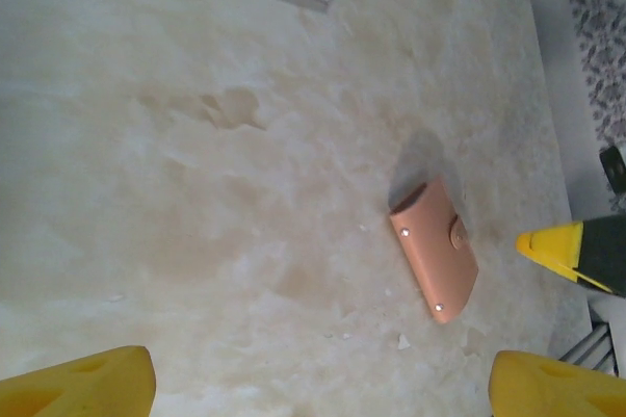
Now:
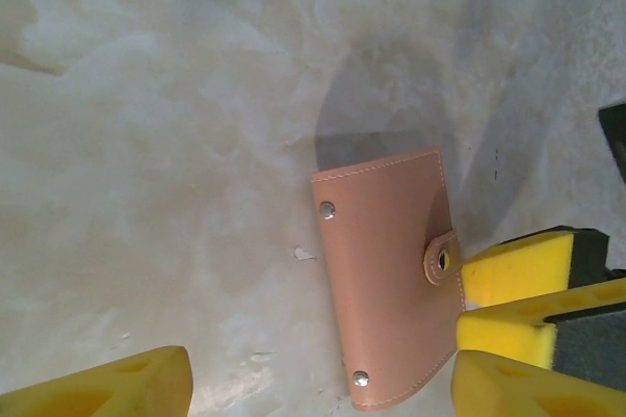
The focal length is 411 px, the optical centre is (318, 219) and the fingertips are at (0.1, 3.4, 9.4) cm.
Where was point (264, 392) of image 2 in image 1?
[348, 300]
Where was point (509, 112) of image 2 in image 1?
[470, 159]
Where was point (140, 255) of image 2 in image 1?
[295, 216]
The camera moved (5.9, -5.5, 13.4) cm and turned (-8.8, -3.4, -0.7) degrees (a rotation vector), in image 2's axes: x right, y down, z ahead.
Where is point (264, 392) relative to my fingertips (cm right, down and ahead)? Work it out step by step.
In image 1: (348, 300)
Lens distortion: small
With the camera's turn undone = (348, 300) rotated by (8.8, 3.4, 0.7) degrees = (371, 237)
Parallax in y = 237 − 392 = -155 px
Pixels from centre = 237 − 219 = 18 px
Depth = (focal length × move down − pixels from centre × move ahead) ÷ parallax = (411 × (-5.5) − 18 × 13.4) ÷ (-155) = (-2260.5 − 241.2) ÷ (-155) = -2501.7 ÷ (-155) = 16.1 cm
Right of the camera = (x − centre x) × depth ÷ focal length = (264 − 318) × 16.1 ÷ 411 = -2.1 cm
Down from the camera = (y − centre y) × depth ÷ focal length = (392 − 219) × 16.1 ÷ 411 = 6.8 cm
Offset = (right, down, depth) − fingertips = (-2.1, 6.8, 16.1) − (0.1, 3.4, 9.4) = (-2.2, 3.4, 6.7) cm
If I closed now, would that point be between the fingertips? no
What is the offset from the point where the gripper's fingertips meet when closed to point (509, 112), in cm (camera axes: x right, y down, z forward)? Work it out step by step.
In image 1: (470, 159)
Lens distortion: small
With the camera's turn undone = (470, 159) rotated by (8.8, 3.4, 0.7) degrees = (506, 92)
Parallax in y = 92 − 112 = -20 px
Pixels from centre = 92 − 219 = -127 px
Depth = (focal length × move down − pixels from centre × move ahead) ÷ parallax = (411 × (-5.5) − (-127) × 13.4) ÷ (-20) = (-2260.5 − (-1701.8)) ÷ (-20) = -558.7 ÷ (-20) = 27.9 cm
Right of the camera = (x − centre x) × depth ÷ focal length = (509 − 318) × 27.9 ÷ 411 = 13.0 cm
Down from the camera = (y − centre y) × depth ÷ focal length = (112 − 219) × 27.9 ÷ 411 = -7.3 cm
Offset = (right, down, depth) − fingertips = (13.0, -7.3, 27.9) − (0.1, 3.4, 9.4) = (12.9, -10.7, 18.5) cm
If I closed now, would that point be between the fingertips? no
